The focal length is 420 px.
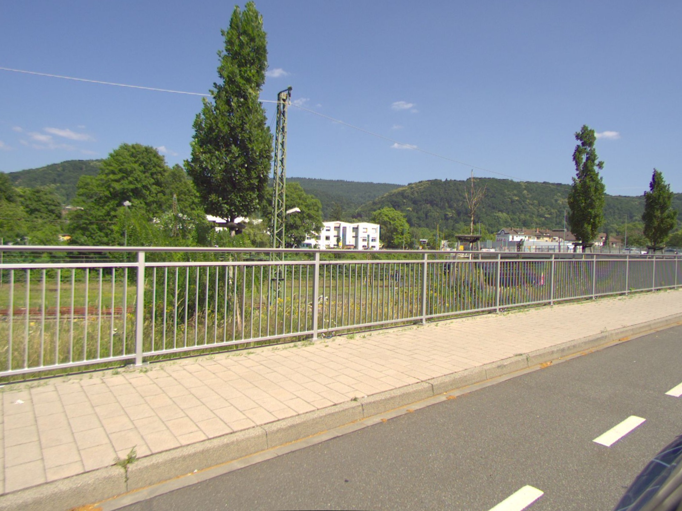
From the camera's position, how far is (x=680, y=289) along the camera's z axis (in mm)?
15985

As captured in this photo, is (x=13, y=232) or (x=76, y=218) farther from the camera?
(x=76, y=218)

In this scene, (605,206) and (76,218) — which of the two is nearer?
(605,206)

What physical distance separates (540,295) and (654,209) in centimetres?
1420

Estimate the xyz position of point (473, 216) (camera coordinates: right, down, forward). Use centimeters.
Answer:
(366, -103, 1186)

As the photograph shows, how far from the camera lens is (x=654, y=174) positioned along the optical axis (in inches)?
804

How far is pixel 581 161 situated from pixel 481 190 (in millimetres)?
6904

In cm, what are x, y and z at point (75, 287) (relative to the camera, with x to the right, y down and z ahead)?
(-276, 32, 429)

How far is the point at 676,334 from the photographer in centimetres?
808

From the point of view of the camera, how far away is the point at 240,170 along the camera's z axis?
7.10 meters

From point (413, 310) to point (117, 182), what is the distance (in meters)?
82.8

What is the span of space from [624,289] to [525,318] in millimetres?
7276

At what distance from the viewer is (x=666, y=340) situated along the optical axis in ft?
24.7

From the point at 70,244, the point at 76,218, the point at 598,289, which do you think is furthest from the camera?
the point at 76,218

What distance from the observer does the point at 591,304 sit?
10921 mm

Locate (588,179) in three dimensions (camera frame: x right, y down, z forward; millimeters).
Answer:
(9081, -2681, 15919)

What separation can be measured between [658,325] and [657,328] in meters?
0.31

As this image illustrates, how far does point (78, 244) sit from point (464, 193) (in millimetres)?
10428

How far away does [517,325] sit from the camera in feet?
25.8

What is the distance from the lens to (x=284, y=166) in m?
22.7

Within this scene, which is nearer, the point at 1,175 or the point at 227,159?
the point at 227,159

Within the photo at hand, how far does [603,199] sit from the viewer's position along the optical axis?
632 inches

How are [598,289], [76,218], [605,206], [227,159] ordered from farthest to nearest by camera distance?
1. [76,218]
2. [605,206]
3. [598,289]
4. [227,159]
